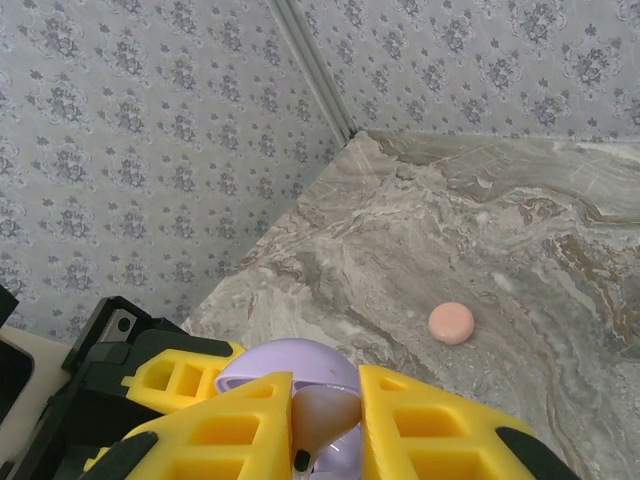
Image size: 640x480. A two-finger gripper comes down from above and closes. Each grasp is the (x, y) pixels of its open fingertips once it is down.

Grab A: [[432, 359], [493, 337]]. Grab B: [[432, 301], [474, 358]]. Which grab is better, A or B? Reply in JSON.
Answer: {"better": "B", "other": "slips"}

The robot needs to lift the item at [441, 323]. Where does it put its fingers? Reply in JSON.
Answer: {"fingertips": [[424, 337], [481, 315]]}

